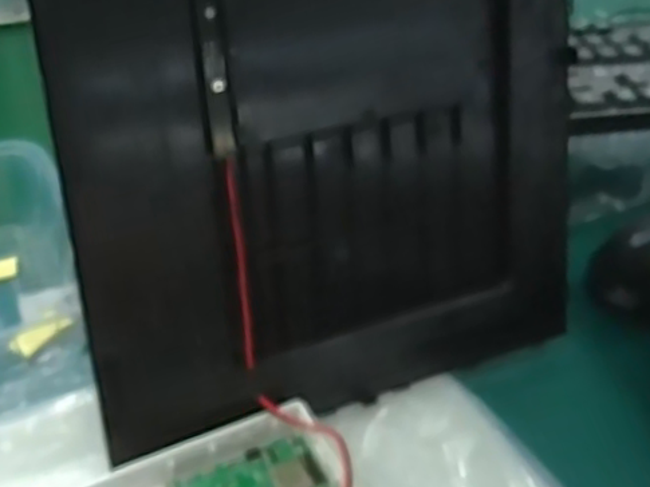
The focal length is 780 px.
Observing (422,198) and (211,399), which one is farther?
(422,198)

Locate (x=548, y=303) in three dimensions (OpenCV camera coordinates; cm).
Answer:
(11.4, 3.0, 42.2)

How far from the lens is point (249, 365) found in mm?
341

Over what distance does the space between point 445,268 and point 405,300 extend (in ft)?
0.085

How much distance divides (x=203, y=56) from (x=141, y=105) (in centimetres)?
3.0

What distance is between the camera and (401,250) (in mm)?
372

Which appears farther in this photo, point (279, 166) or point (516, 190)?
point (516, 190)

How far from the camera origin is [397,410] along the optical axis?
15.06 inches

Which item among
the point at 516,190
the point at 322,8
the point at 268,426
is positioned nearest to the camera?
the point at 322,8

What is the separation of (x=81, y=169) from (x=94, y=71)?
36 millimetres

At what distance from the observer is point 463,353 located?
15.90 inches

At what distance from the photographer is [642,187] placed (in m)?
0.543

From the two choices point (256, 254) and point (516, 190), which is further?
point (516, 190)

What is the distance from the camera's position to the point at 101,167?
0.920 ft

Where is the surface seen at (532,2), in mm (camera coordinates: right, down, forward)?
(94, -111, 362)

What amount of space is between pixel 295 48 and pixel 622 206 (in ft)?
0.999

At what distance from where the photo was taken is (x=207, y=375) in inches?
12.95

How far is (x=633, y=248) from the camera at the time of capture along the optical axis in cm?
42.7

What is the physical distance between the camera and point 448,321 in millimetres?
393

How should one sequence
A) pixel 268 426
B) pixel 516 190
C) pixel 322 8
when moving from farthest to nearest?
pixel 516 190 > pixel 268 426 > pixel 322 8

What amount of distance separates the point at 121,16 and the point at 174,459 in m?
0.183

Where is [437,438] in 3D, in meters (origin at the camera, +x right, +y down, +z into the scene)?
(0.050, 0.088, 0.371)

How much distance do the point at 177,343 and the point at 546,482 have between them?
0.174 m
